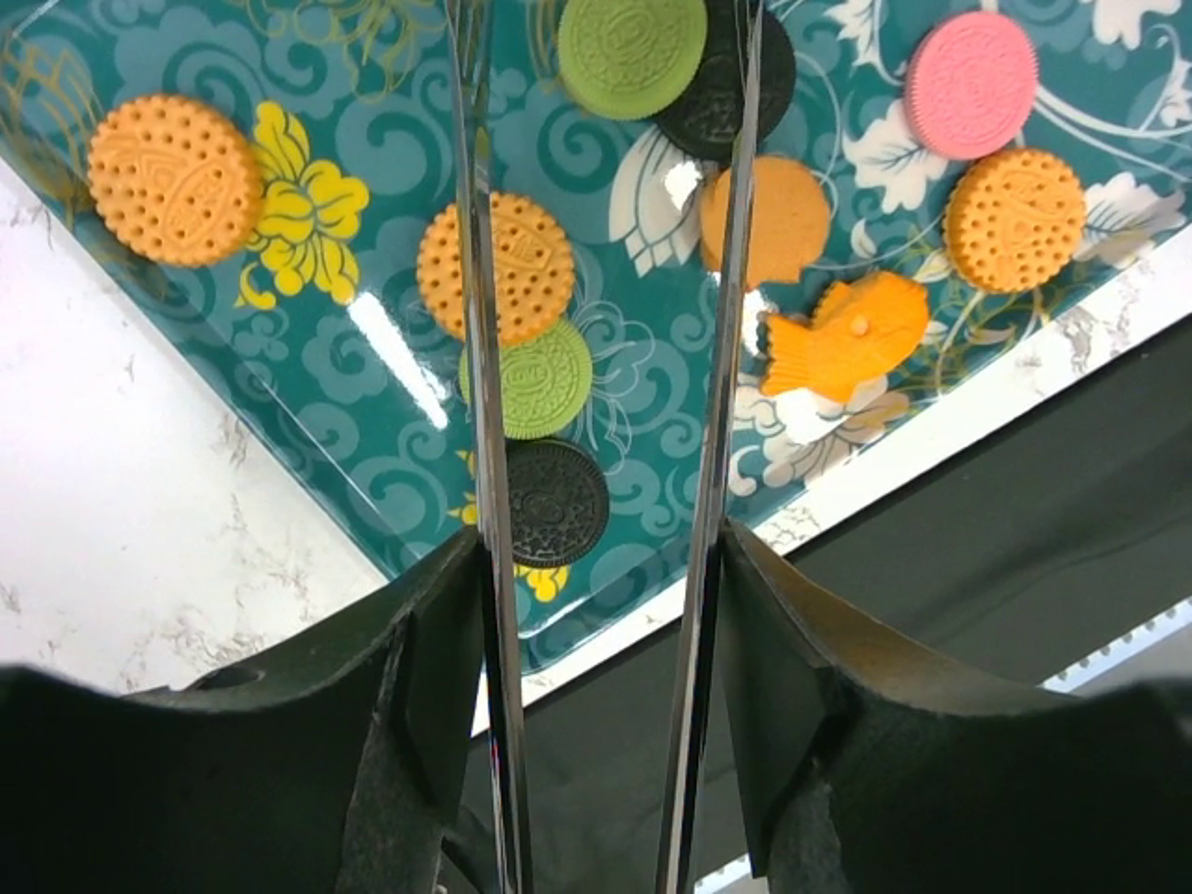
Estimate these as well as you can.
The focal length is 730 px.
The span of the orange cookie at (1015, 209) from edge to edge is 4.9cm.
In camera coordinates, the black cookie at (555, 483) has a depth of 25.0cm.
